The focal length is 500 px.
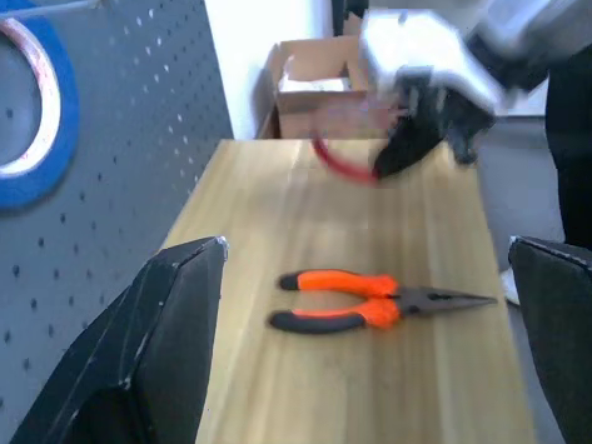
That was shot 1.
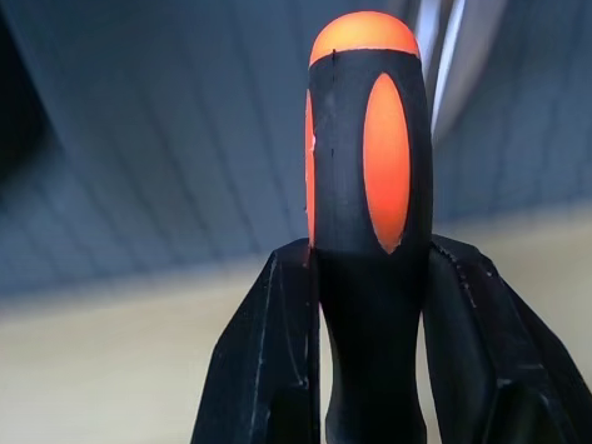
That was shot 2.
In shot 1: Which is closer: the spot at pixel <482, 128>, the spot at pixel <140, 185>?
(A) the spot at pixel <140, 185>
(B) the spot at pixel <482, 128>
(B) the spot at pixel <482, 128>
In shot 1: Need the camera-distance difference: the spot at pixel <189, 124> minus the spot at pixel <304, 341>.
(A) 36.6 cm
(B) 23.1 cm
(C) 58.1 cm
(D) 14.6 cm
(D) 14.6 cm
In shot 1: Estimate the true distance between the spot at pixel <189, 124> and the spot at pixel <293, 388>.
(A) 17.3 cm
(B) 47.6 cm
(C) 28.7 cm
(C) 28.7 cm
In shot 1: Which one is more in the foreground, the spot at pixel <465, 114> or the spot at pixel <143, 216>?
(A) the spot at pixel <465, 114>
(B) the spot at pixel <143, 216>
(A) the spot at pixel <465, 114>
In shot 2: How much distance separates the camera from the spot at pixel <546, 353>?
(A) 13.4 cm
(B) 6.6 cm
(B) 6.6 cm
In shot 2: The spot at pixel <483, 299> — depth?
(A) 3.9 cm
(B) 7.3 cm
(B) 7.3 cm
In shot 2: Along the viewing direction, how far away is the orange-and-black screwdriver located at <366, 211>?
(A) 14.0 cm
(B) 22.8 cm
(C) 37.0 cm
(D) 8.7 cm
(D) 8.7 cm
